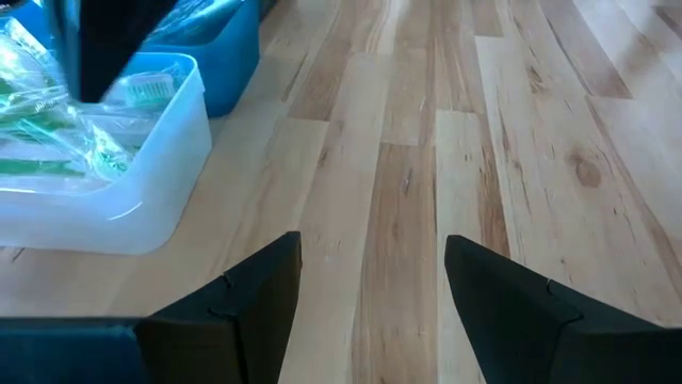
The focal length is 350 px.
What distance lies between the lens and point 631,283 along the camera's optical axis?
0.19 metres

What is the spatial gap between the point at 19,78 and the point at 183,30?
12.1 centimetres

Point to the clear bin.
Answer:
(160, 182)

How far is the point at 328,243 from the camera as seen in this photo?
0.702 feet

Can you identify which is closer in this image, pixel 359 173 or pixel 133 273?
pixel 133 273

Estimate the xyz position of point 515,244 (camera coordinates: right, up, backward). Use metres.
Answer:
(0.106, -0.030, -0.212)

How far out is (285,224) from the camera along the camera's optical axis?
0.22m

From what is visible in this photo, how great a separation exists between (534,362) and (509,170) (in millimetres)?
212

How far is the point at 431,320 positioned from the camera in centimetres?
18.3

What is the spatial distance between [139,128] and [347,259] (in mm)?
155

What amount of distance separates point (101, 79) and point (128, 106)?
5.4 cm

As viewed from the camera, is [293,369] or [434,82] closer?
[293,369]

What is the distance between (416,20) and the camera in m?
0.41

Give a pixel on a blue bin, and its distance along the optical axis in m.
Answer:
(230, 59), 0.271 m

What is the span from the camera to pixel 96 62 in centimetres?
16.3

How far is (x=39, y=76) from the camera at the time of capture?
21.8 centimetres

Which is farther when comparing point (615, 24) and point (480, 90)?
point (615, 24)

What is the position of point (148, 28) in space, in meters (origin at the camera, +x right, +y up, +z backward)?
(-0.093, 0.080, -0.163)

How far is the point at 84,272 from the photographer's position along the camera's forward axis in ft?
0.66
